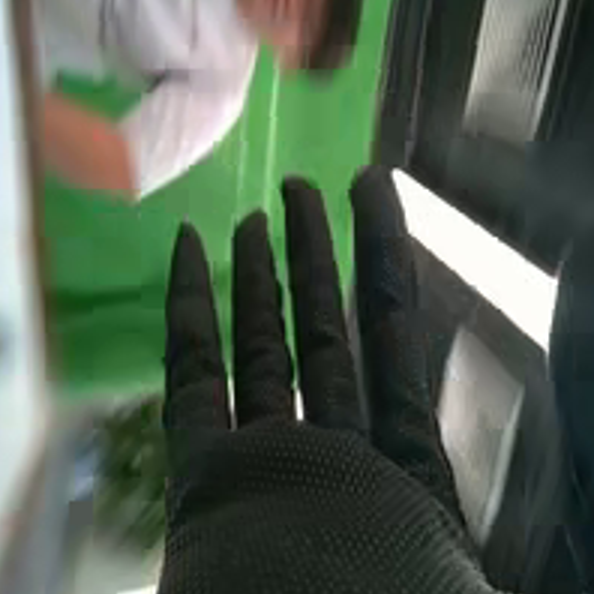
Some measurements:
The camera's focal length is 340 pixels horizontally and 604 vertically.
[request] Under 1.1 feet from the camera, the spot at pixel (52, 373)? (Y/N)
[reply] N.
[request] camera to the spot at pixel (475, 445) distance pls
In feet, please. A rough figure will do.
[reply] Around 7 feet.
[request] Measure how much further back the spot at pixel (94, 214) is relative to the spot at pixel (16, 427). In feet, please. A rough figure will do.
[reply] Around 3 feet.
[request] In this picture, how far from the camera is the spot at pixel (118, 64)? In feet, please. A rough figure will do.
[reply] Around 2 feet.
[request] If you measured from the camera, would the spot at pixel (196, 211) or the spot at pixel (535, 568) be closer?
[reply] The spot at pixel (196, 211).
